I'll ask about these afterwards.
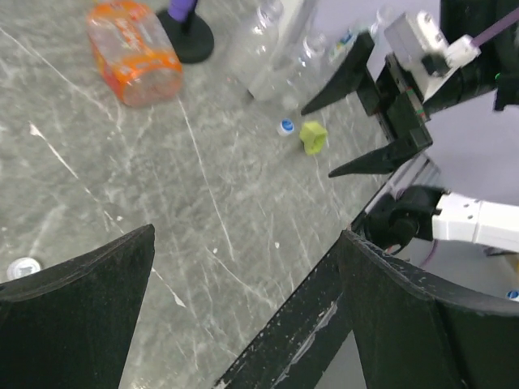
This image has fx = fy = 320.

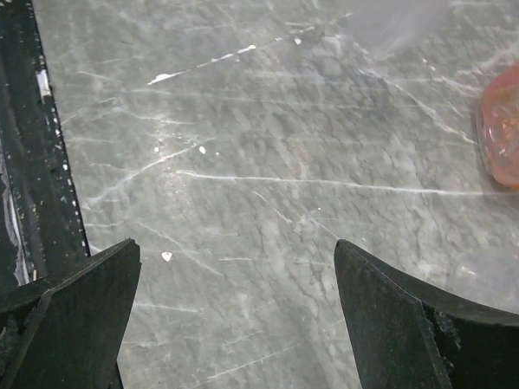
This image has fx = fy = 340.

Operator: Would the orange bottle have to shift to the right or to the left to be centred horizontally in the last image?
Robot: left
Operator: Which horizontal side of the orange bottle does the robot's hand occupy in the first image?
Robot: right
